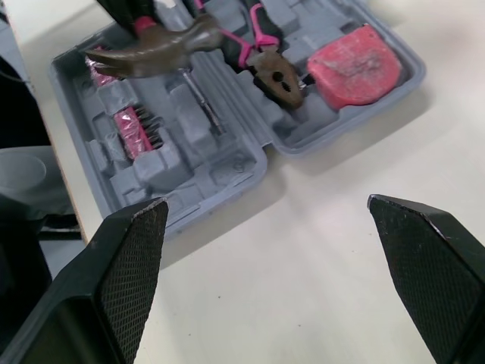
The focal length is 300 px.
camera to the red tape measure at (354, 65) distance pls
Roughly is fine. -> Roughly 21 centimeters.
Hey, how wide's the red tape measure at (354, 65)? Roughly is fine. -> The red tape measure at (354, 65): about 6 centimeters.
